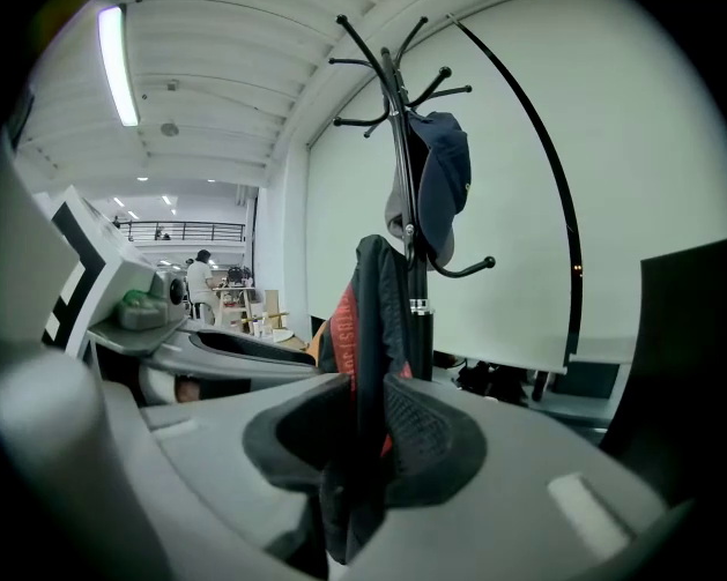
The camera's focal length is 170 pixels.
Looking at this photo, is point x=268, y=355 farther from the camera than point x=428, y=261?
(A) No
(B) Yes
(A)
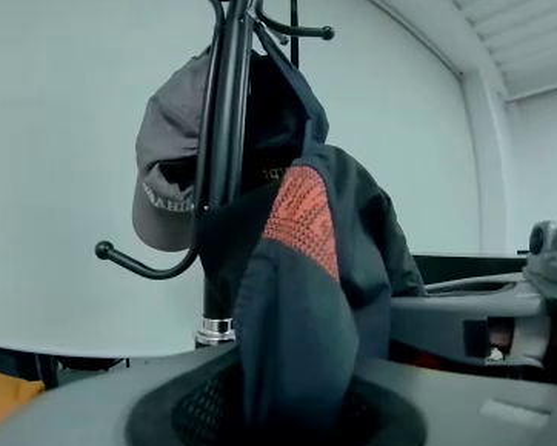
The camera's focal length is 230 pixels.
Looking at this photo, is point x=202, y=142 farther from the camera than point x=308, y=43?
(A) No
(B) Yes
(A)
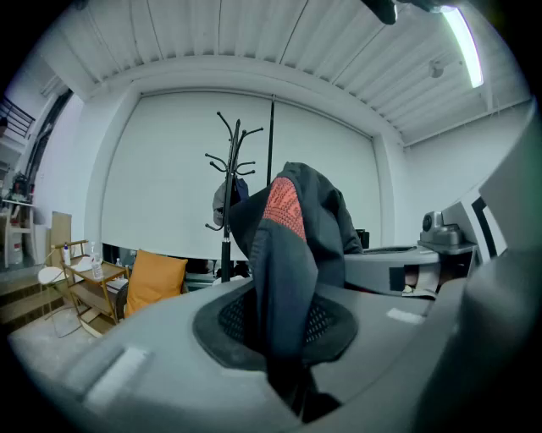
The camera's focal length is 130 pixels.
Looking at this photo, is point x=181, y=183 farther from the camera than point x=324, y=134?
(A) Yes
(B) No
(B)
